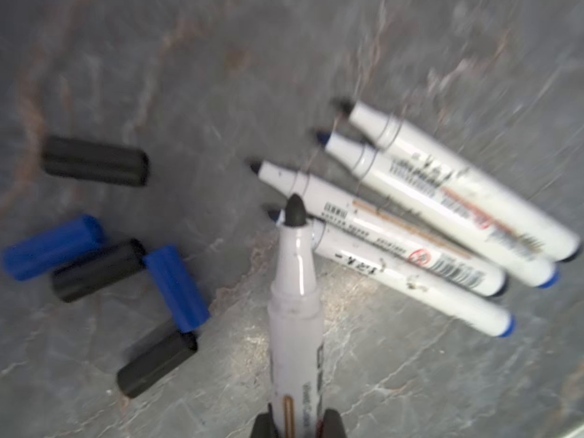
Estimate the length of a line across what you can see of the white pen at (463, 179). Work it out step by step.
Actual size ~ 12.3 cm
Endpoints: (342, 102), (577, 252)
Size in the image = sqrt((577 - 342)**2 + (252 - 102)**2) = 279 px
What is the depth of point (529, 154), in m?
0.145
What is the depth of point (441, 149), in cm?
12.9
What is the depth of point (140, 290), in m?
0.141
